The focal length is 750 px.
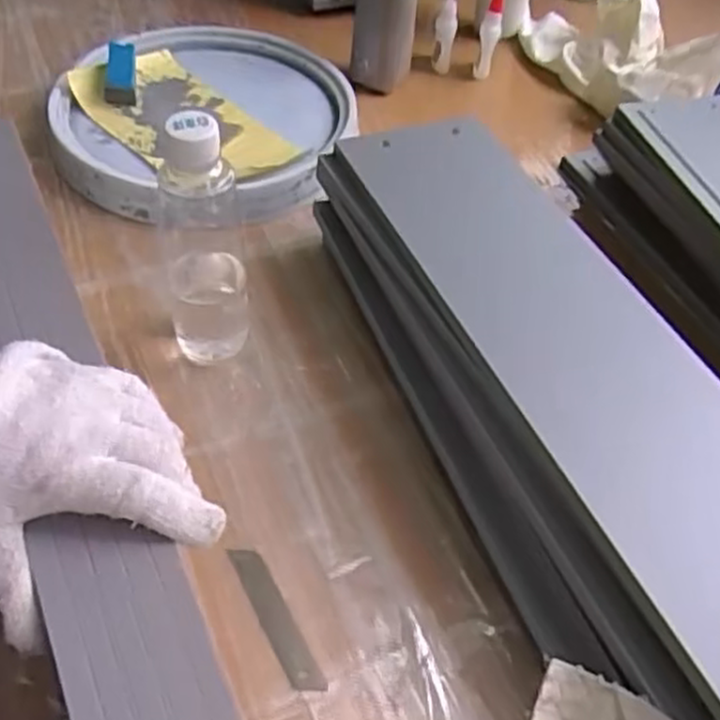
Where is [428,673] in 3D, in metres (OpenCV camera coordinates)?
(0.040, 0.184, 0.439)

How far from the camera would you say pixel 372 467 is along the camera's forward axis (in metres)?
0.541

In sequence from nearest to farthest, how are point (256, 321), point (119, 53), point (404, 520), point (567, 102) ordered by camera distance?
point (404, 520)
point (256, 321)
point (119, 53)
point (567, 102)

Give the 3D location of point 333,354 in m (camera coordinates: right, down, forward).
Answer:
(-0.022, -0.004, 0.600)

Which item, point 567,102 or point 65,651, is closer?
point 65,651

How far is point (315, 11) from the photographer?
0.962 m

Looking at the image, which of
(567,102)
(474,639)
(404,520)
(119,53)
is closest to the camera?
(474,639)

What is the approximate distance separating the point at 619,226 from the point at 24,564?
2.149 ft

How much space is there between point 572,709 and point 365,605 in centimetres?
13.5

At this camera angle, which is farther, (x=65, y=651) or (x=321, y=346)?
(x=321, y=346)

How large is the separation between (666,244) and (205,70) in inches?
20.87

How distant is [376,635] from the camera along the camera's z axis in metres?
0.449

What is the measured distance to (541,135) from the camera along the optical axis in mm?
905

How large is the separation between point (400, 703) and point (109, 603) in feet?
0.630

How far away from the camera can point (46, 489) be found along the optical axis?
1.043 feet

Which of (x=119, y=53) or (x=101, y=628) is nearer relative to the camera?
(x=101, y=628)

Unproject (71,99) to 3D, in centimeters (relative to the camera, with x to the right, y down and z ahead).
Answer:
(-28.8, -25.9, 74.7)

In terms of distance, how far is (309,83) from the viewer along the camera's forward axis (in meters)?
0.837

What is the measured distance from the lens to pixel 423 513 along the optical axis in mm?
520

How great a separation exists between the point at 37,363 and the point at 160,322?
24.2cm

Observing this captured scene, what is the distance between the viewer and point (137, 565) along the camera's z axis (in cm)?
33.1

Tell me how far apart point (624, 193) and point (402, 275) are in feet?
1.076

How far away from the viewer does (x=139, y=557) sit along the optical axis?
33.3cm
